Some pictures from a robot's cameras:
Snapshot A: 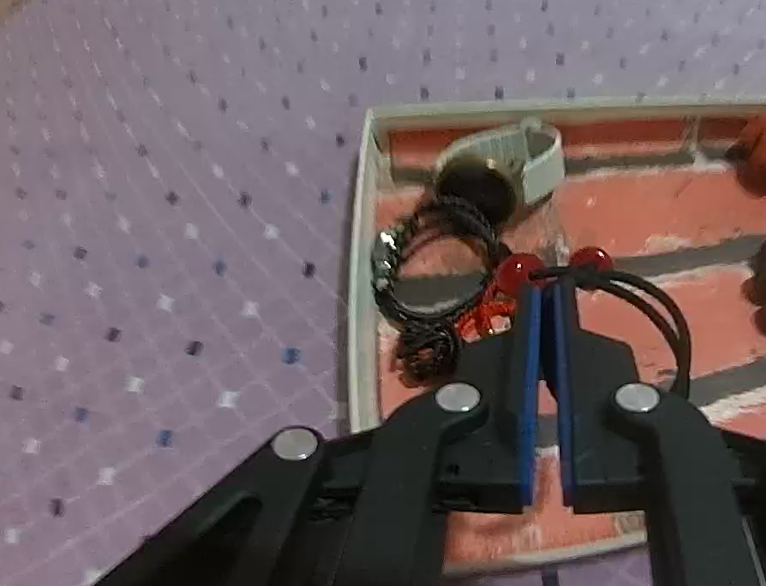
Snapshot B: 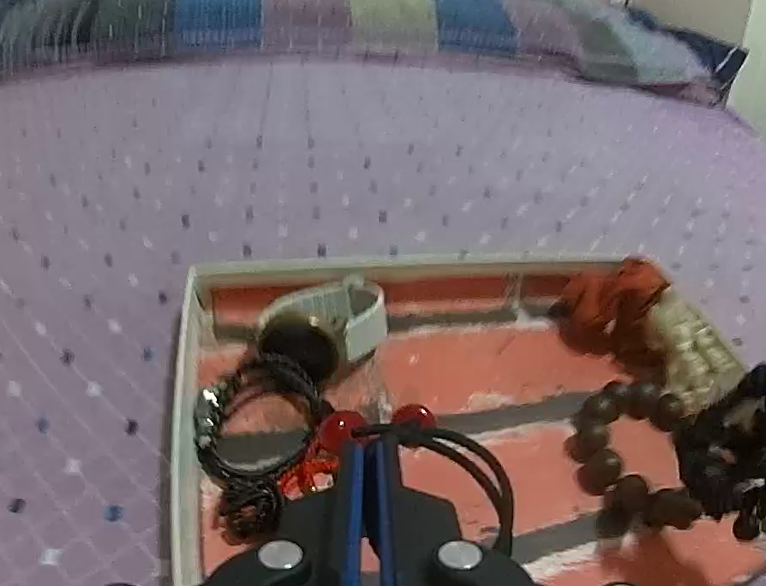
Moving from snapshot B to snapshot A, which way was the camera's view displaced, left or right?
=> left
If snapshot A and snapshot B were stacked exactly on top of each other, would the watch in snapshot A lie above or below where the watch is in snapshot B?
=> above
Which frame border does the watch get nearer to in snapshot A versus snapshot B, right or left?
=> right
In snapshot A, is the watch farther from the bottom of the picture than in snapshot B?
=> yes
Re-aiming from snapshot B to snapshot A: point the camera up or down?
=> down
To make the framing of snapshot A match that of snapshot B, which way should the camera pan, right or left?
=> right
